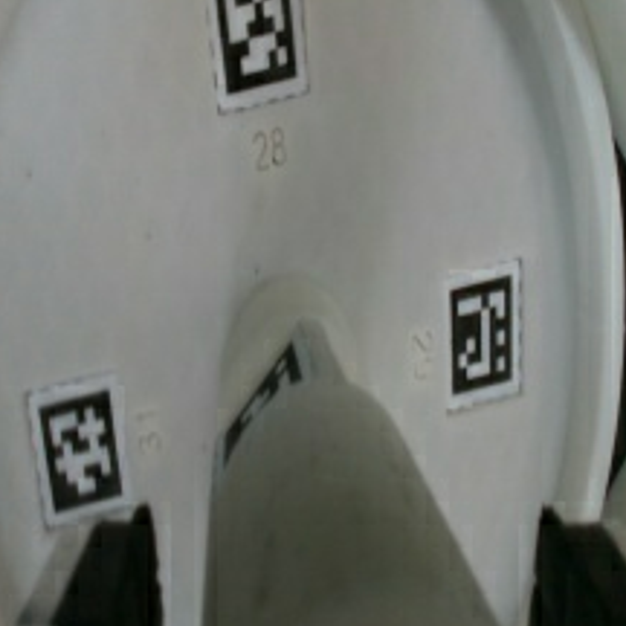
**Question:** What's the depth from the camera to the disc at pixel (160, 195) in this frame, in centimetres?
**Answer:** 12.6 cm

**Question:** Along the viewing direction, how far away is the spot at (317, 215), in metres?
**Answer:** 0.132 m

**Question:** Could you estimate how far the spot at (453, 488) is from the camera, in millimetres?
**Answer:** 149 mm

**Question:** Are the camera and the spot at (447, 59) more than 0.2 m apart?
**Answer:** no

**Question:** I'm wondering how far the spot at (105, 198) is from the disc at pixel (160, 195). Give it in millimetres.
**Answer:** 14 mm

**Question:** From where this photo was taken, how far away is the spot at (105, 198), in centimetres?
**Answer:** 12.5 cm

